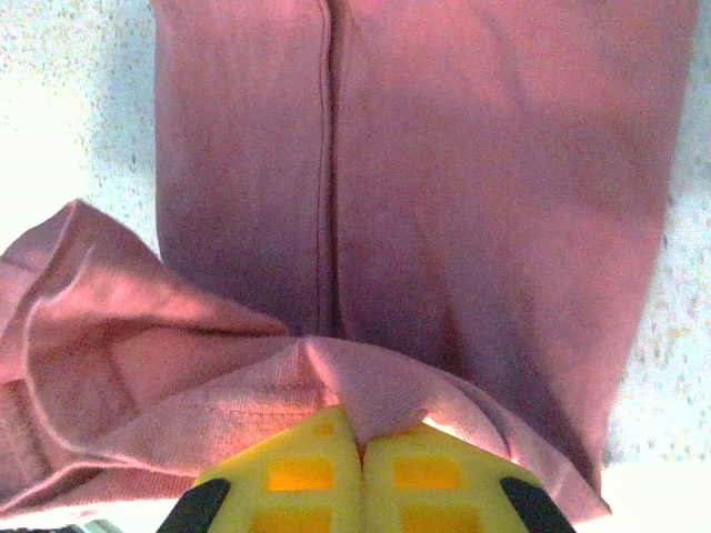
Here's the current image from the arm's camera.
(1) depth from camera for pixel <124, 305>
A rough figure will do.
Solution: Measured from the camera, pixel <124, 305> is 14cm away.
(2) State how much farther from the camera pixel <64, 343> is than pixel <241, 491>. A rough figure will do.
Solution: Depth-wise, pixel <64, 343> exceeds pixel <241, 491> by 8cm.
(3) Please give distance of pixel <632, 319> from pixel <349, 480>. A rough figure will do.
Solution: Pixel <632, 319> and pixel <349, 480> sit about 13cm from each other.
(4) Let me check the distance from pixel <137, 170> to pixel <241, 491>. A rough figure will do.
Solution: Between pixel <137, 170> and pixel <241, 491>, the distance is 26cm.
